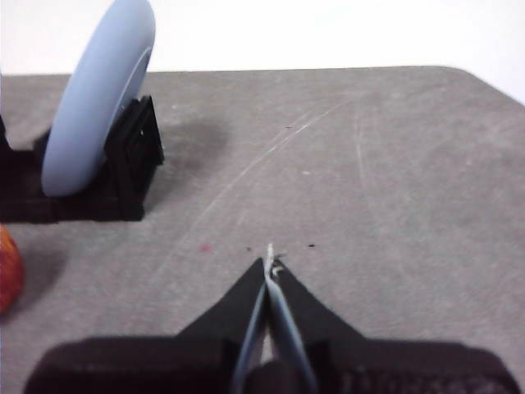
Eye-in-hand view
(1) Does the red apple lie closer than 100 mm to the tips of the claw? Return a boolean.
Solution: false
